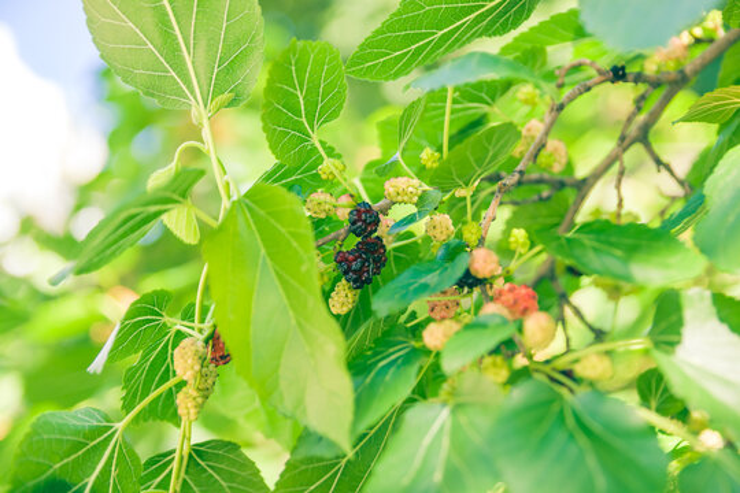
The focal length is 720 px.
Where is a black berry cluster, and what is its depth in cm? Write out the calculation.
Position in the image: (362, 262)
Endpoints: (344, 277), (383, 243)
Apparent size = √((383 − 344)² + (277 − 243)²) = 52 px
True size ≈ 2.0 cm
Distance from the camera = focal length × true size ÷ apparent size = 720 × 2.0 ÷ 52 = 27.7 cm
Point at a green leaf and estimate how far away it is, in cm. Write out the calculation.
Position in the image: (280, 311)
Endpoints: (241, 199), (343, 445)
Apparent size = √((343 − 241)² + (445 − 199)²) = 266 px
True size ≈ 8.9 cm
Distance from the camera = focal length × true size ÷ apparent size = 720 × 8.9 ÷ 266 = 24.1 cm
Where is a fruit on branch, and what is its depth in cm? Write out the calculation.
Position in the image: (517, 299)
Endpoints: (494, 291), (536, 307)
Apparent size = √((536 − 494)² + (307 − 291)²) = 45 px
True size ≈ 1.6 cm
Distance from the camera = focal length × true size ÷ apparent size = 720 × 1.6 ÷ 45 = 25.6 cm
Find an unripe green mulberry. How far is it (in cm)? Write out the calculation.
Position in the image: (189, 358)
Endpoints: (184, 380), (193, 337)
Apparent size = √((193 − 184)² + (380 − 337)²) = 44 px
True size ≈ 1.7 cm
Distance from the camera = focal length × true size ÷ apparent size = 720 × 1.7 ÷ 44 = 27.8 cm
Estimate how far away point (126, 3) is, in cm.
27.8
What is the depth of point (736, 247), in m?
0.236
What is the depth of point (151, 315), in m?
0.317
